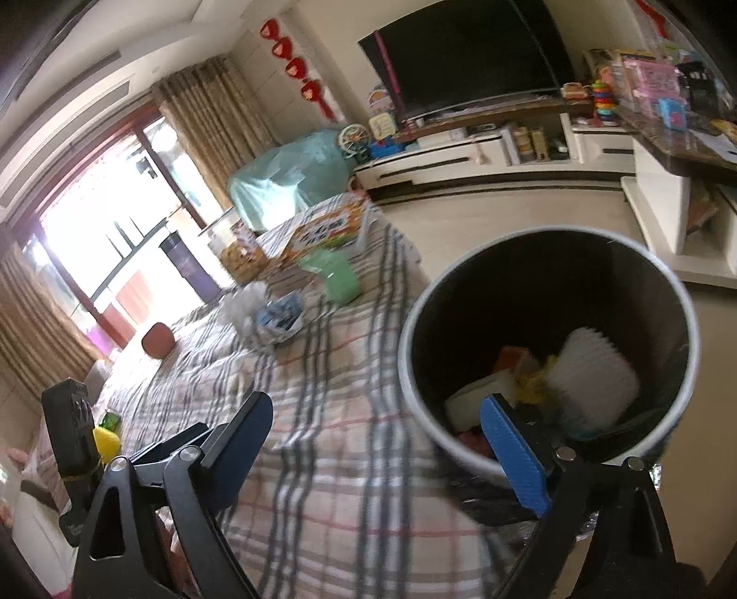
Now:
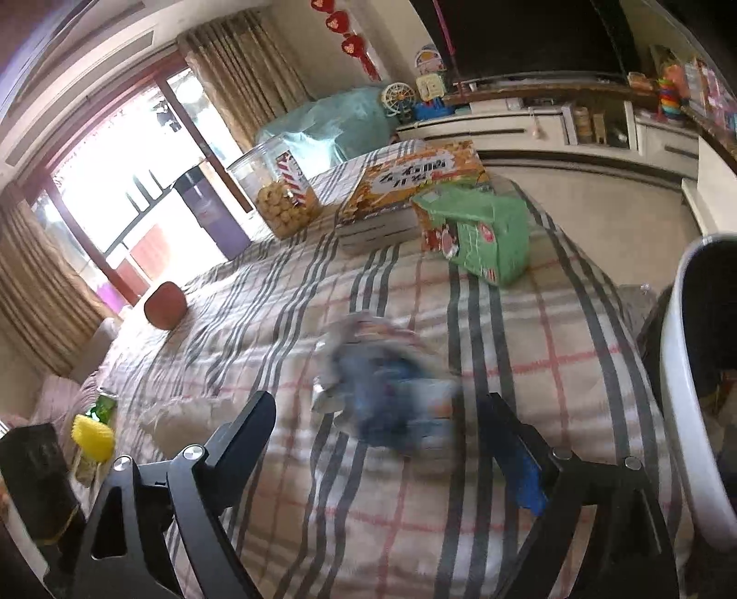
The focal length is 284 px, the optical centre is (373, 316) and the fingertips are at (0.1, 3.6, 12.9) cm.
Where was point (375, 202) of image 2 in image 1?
[293, 257]
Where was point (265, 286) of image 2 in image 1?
[229, 320]
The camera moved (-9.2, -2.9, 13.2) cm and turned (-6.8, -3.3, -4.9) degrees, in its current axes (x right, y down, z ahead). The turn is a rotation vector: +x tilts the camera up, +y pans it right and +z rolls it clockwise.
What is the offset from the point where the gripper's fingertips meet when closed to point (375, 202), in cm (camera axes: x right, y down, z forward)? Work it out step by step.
Match in image 1: (293, 257)
Lens distortion: too large to triangulate
Depth ≈ 28.0 cm
Right of the camera ≈ 0.1 cm
Down from the camera ≈ -12.0 cm
Offset = (right, down, depth) - fingertips = (0.1, -12.0, 28.0) - (0.1, 3.6, 12.9) = (0.0, -15.6, 15.1) cm
Is that point where the fingertips would close? no
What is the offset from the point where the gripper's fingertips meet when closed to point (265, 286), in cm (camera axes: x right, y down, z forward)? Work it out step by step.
Match in image 1: (229, 320)
Lens distortion: too large to triangulate
Depth ≈ 32.3 cm
Right of the camera ≈ -13.1 cm
Down from the camera ≈ -3.6 cm
Offset = (right, down, depth) - fingertips = (-13.1, -3.6, 32.3) - (0.1, 3.6, 12.9) = (-13.2, -7.2, 19.4) cm
Is that point where the fingertips would close? no
